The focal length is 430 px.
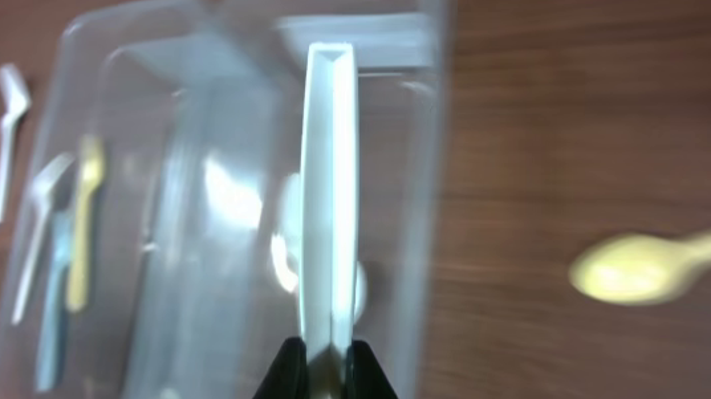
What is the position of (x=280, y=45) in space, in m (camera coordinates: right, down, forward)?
(-0.051, -0.104, 0.289)

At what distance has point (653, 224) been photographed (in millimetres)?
249

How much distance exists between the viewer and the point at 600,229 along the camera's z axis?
0.841 feet

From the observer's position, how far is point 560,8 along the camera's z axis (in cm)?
28.6

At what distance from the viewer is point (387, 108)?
307 mm

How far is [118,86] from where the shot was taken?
1.186ft

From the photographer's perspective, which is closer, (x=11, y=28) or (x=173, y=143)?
(x=173, y=143)

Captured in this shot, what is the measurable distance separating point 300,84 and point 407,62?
0.085 metres

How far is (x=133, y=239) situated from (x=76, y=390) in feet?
0.449

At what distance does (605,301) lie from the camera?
249 mm

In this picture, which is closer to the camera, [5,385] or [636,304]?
[636,304]

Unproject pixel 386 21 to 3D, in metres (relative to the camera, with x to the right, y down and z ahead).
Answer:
(0.018, -0.103, 0.250)

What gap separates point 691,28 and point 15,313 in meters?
0.570

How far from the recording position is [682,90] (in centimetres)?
25.8

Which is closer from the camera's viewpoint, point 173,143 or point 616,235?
point 616,235

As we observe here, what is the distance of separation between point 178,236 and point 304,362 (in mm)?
291

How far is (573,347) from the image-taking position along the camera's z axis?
0.818 ft

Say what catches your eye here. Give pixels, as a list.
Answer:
- white spoon (330, 203)
